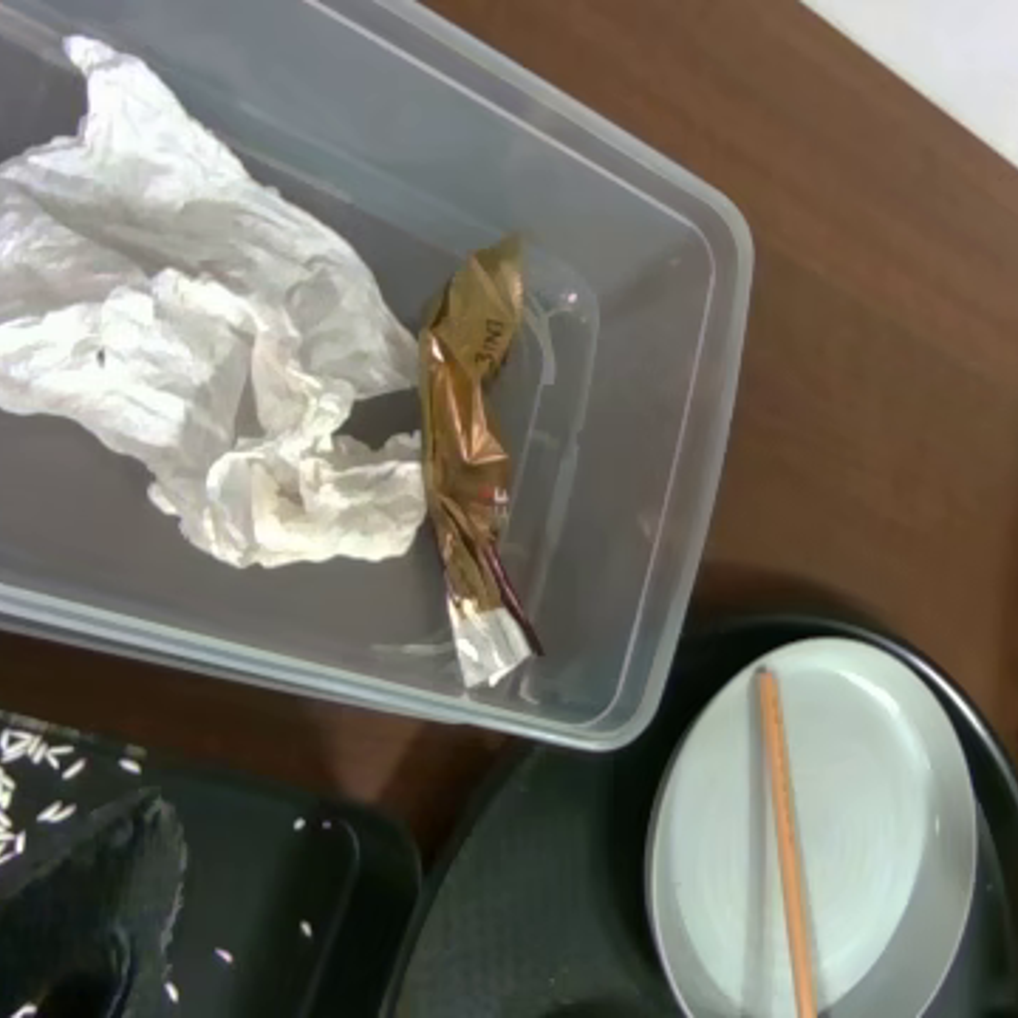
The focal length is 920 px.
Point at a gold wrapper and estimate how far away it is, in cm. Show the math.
Location: (476, 315)
Edges: (468, 260), (486, 684)
Size in the image = √((486 − 468)² + (684 − 260)²) = 424 px
Real size ≈ 15.2 cm
Depth = focal length × real size ÷ size in the image = 920 × 15.2 ÷ 424 = 33.0 cm
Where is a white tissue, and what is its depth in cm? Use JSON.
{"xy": [142, 287], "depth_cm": 26.2}
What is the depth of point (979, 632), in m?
0.51
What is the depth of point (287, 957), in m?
0.31
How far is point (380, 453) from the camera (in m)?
0.32
